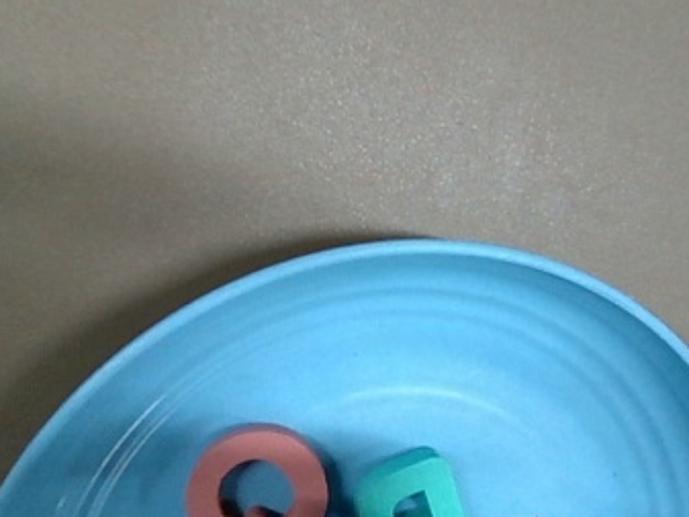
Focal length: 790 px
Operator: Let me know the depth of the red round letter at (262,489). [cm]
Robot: Approximately 18.9 centimetres
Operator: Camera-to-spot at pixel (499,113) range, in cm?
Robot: Approximately 19.5 centimetres
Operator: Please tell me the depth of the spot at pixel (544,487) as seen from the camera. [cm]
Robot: Approximately 20.4 centimetres
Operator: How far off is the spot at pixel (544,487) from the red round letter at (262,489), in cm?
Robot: Approximately 7.4 centimetres
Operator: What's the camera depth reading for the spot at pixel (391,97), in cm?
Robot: Approximately 19.0 centimetres
